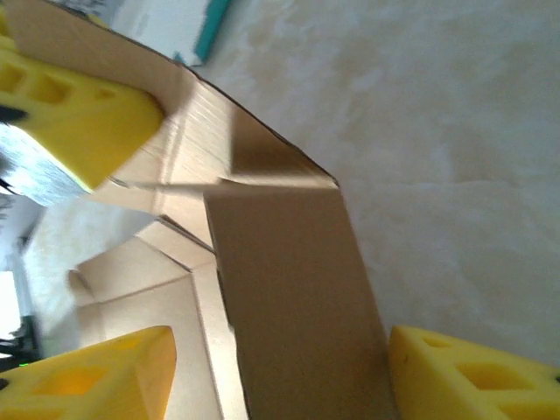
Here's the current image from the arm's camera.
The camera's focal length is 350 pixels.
Camera-to-point at (302, 88) range, in inches? The point at (302, 88) sits about 11.7in away.
Between the point at (132, 196) and the point at (531, 122), how far is it, in inches? Just about 8.6in.
Between the point at (424, 395) and the point at (531, 122), which is further from where the shot was taken? The point at (531, 122).
Depth to the point at (11, 303), please. (Unit: inches) Looks like 24.4in.
Which is farther out, the point at (132, 196) or the point at (99, 228)? The point at (99, 228) is farther.
Find the depth of the point at (24, 353). (Unit: inches) That's 19.7in.
